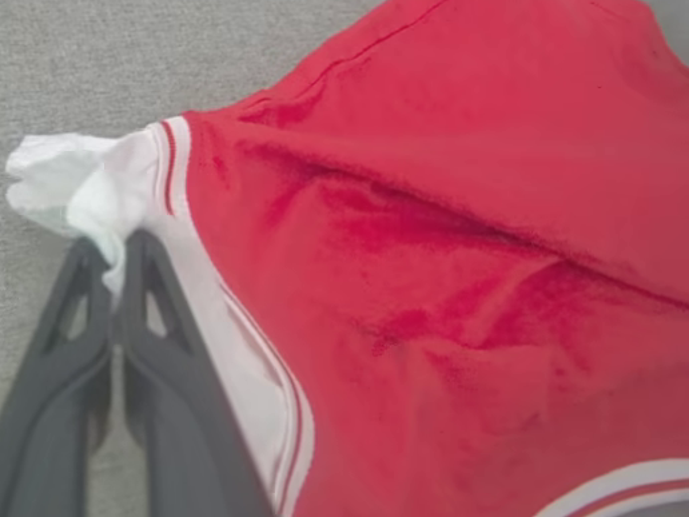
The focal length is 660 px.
the spot at x=437, y=322 vs the spot at x=542, y=175, which is further away
spot at x=542, y=175
Roughly how far is the spot at x=601, y=509 from the spot at x=437, y=322 in the actual scene in mm? Just the number.
87
please estimate depth for the spot at x=333, y=421
In mm, please. Just the number.
223
How far from the camera would you say the spot at x=462, y=55 is in mm? Just the number.
329
Straight-line distance, the spot at x=542, y=175 to the spot at x=564, y=223 in mm? Just the number.
25
What distance separates the spot at x=394, y=106 from the camera in mm? Just the number.
296
